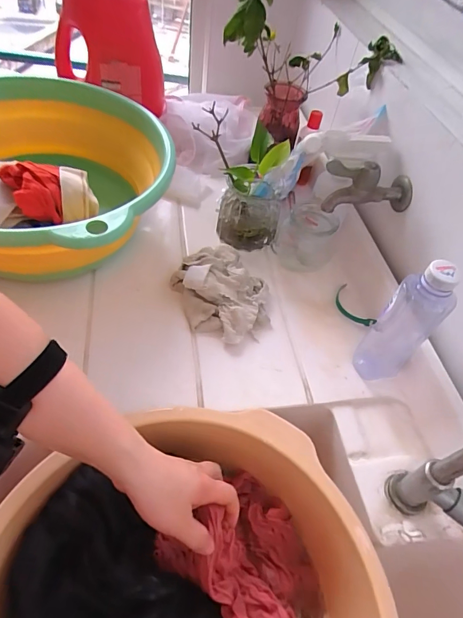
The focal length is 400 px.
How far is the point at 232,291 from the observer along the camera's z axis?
1.801 ft

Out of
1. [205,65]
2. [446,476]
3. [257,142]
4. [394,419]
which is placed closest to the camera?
[446,476]

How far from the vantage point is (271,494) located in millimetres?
501

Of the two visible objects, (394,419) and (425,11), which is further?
(425,11)

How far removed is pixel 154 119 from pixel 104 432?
45.4cm

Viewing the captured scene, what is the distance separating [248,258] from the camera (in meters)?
0.630

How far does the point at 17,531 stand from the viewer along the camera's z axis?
15.03 inches

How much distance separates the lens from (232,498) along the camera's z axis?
1.353 ft

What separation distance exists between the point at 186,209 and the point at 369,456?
482mm

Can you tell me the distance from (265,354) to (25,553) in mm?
328

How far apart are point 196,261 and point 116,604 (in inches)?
15.52

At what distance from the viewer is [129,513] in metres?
0.417

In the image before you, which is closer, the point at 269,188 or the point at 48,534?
the point at 48,534

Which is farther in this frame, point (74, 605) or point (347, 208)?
point (347, 208)

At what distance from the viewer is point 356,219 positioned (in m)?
0.648

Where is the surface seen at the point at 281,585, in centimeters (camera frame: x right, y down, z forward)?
(5.5, 30.3, 44.8)

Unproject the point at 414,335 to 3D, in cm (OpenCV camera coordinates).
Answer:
(20.5, 2.9, 45.0)

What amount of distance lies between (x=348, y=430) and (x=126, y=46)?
2.289 feet

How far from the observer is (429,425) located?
490 mm

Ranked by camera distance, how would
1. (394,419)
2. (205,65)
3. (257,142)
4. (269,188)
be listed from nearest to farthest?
(394,419), (257,142), (269,188), (205,65)

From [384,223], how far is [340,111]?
247mm

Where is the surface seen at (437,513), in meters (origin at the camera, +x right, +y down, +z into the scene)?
(0.222, 0.219, 0.441)

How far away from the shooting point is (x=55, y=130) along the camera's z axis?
2.092 feet
